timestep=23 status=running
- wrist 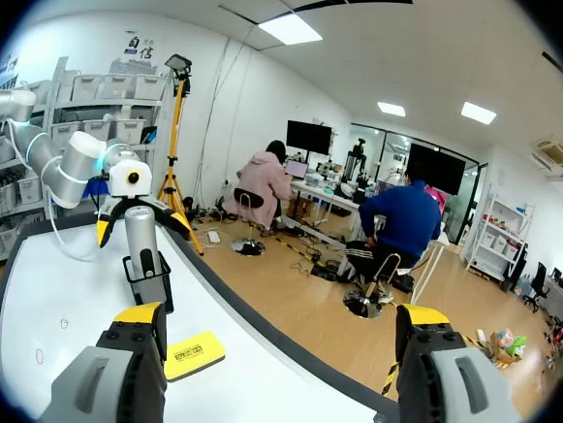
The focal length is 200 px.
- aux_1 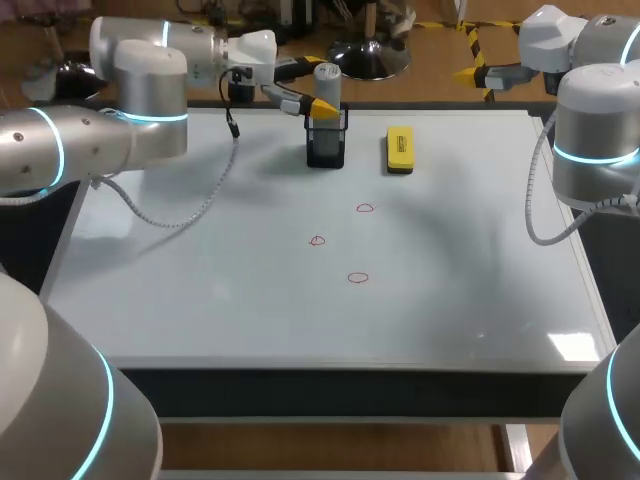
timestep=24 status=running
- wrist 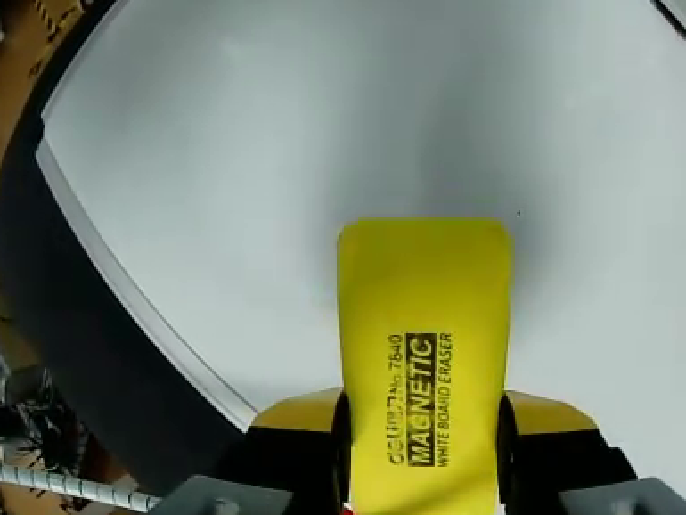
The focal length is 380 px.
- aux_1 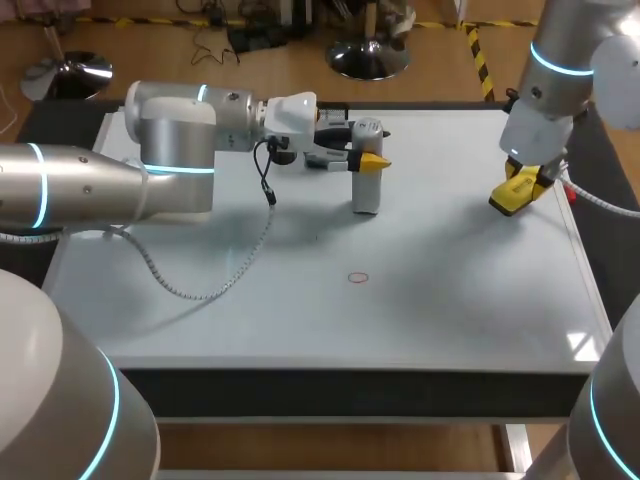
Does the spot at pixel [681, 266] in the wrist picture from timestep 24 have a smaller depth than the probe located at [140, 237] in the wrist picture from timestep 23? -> Yes.
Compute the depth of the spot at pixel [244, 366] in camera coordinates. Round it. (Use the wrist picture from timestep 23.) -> 0.25 m.
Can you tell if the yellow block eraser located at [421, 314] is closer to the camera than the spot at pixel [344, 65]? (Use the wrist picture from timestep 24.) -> Yes.
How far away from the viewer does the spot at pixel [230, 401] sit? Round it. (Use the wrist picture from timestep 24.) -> 0.19 m.
